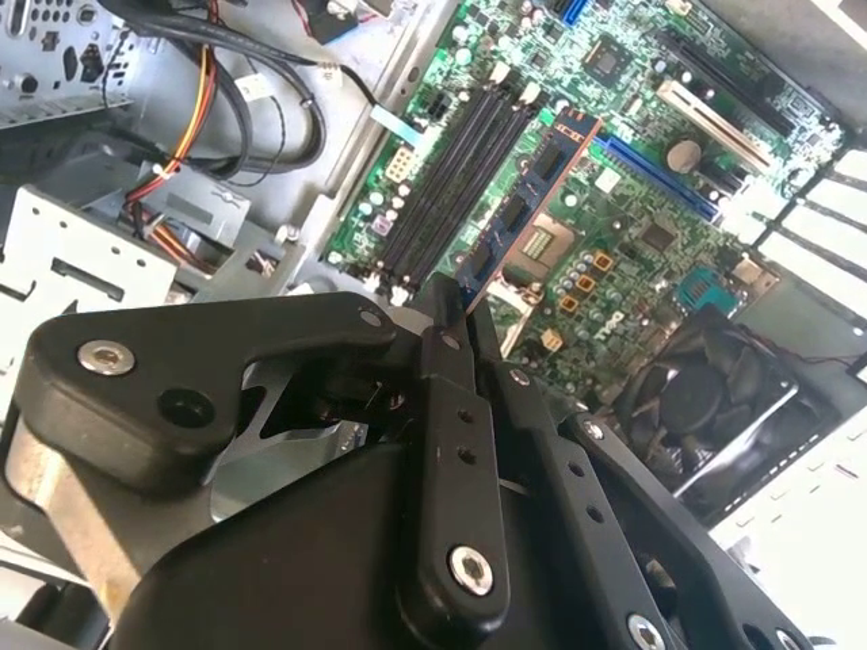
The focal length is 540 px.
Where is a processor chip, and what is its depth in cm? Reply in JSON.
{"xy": [610, 60], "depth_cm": 30.7}
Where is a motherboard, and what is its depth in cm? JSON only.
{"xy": [709, 138], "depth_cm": 32.8}
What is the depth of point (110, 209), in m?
0.30
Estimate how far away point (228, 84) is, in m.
0.29
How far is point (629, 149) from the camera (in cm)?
32.9
